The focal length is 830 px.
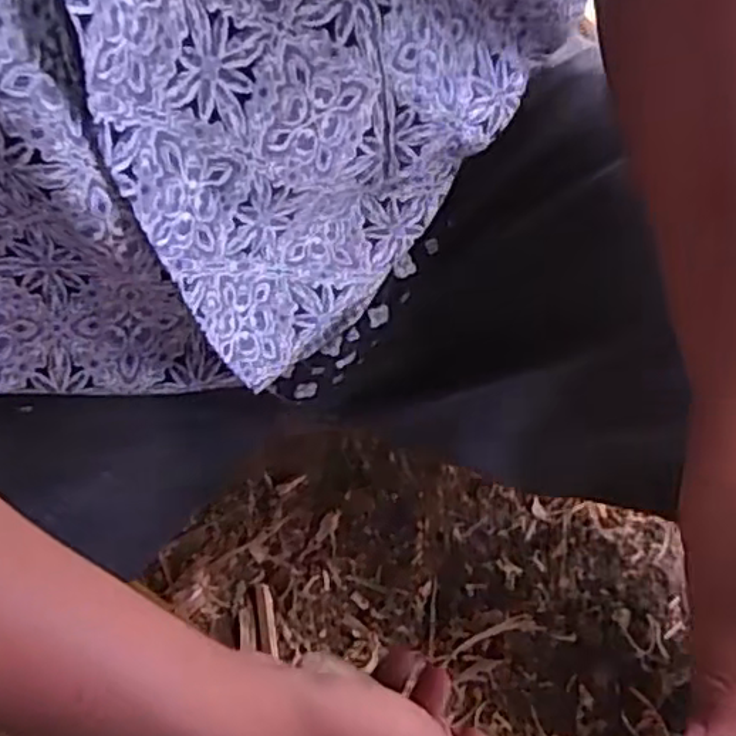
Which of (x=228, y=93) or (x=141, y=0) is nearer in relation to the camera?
(x=141, y=0)

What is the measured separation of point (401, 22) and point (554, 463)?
0.24 meters

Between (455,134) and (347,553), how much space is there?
300mm

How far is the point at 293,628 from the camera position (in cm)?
49.8

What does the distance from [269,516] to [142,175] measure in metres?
0.32

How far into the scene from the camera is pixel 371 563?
1.721 ft

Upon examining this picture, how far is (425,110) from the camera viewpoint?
288mm

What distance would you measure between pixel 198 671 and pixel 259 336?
12.0 centimetres

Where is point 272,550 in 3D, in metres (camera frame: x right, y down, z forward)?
(-0.061, 0.116, 0.515)

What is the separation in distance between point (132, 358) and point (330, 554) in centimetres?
26.5

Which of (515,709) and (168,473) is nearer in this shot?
(168,473)

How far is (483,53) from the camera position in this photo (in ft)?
0.99

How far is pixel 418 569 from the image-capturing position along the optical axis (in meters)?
0.53

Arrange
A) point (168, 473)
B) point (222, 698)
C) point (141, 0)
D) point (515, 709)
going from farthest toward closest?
point (515, 709)
point (168, 473)
point (222, 698)
point (141, 0)

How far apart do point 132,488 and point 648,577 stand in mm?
351

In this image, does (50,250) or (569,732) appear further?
(569,732)

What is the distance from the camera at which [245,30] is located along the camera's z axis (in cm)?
24.7

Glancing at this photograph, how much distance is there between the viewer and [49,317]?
0.28 metres

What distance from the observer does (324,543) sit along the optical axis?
523 millimetres

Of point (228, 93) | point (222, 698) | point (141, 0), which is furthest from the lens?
point (222, 698)

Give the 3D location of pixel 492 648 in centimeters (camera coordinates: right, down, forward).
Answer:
(7.9, 17.9, 51.5)

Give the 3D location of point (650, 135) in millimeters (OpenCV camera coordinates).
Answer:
(109, -88, 348)

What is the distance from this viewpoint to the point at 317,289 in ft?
1.02
